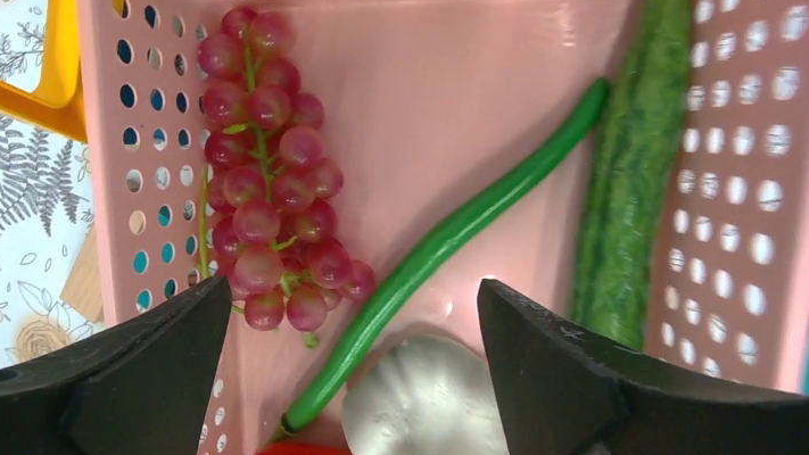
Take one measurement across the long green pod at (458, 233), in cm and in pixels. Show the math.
Actual span ≈ 20.8 cm
Endpoints: (283, 416), (606, 81)
Span in pixels = √((606 − 283)² + (416 − 81)²) = 465 px
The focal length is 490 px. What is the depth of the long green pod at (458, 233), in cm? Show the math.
Distance = focal length × actual span / span in pixels = 490 × 20.8 / 465 = 21.9 cm
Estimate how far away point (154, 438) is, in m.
0.094
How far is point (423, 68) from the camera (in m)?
0.213
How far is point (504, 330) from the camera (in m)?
0.121
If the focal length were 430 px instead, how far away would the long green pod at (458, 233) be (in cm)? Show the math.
Distance = focal length × actual span / span in pixels = 430 × 20.8 / 465 = 19.2 cm
